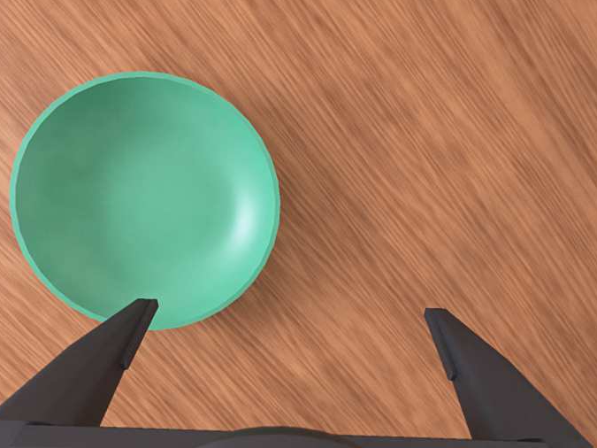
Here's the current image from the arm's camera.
The distance from the camera to the bowl at 144,198 is 0.217 m.
A straight line from the spot at pixel 247,313 to the spot at pixel 381,185 would be 0.127 m long.
Along the camera's viewing axis, the spot at pixel 381,185 is 0.240 m out.
